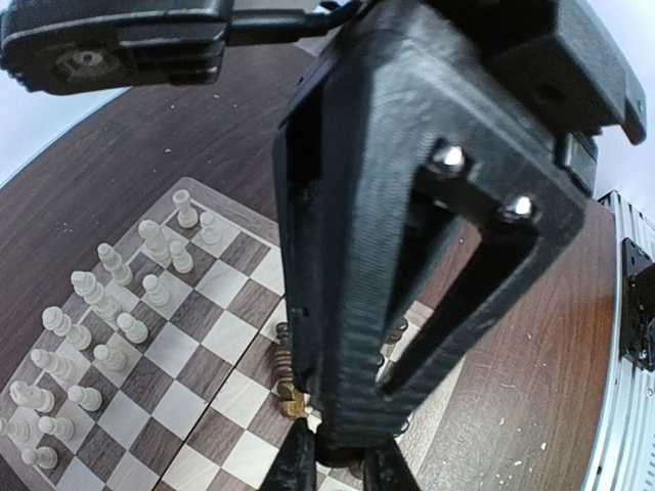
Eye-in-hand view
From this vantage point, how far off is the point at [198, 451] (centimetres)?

Roughly 18.2 cm

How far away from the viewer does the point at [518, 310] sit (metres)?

Roughly 0.304 m

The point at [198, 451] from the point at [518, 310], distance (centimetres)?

Roughly 30.0 cm

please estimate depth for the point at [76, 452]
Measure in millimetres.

Roughly 160 mm

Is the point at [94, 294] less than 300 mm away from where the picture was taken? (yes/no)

Yes

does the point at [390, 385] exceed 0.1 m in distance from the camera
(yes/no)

No

